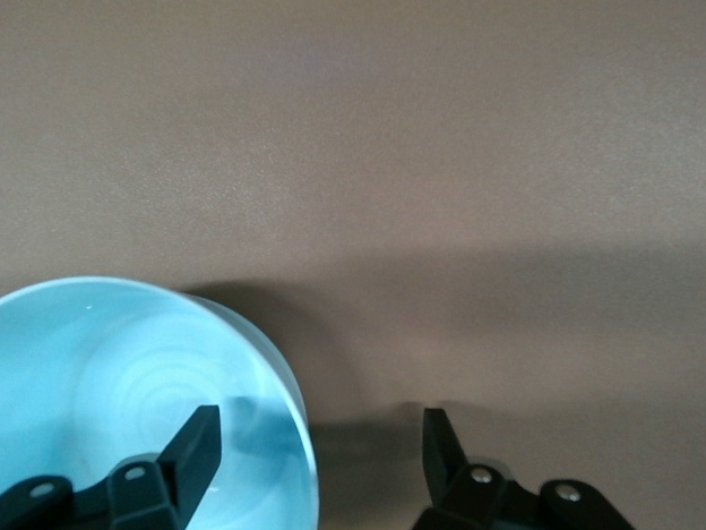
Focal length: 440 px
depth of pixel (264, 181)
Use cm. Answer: 15 cm
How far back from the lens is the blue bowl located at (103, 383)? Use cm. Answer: 16 cm
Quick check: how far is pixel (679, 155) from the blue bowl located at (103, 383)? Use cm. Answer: 21 cm
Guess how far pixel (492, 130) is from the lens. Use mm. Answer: 148 mm
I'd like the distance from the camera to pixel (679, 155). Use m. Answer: 0.14 m
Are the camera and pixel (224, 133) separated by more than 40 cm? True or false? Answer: false
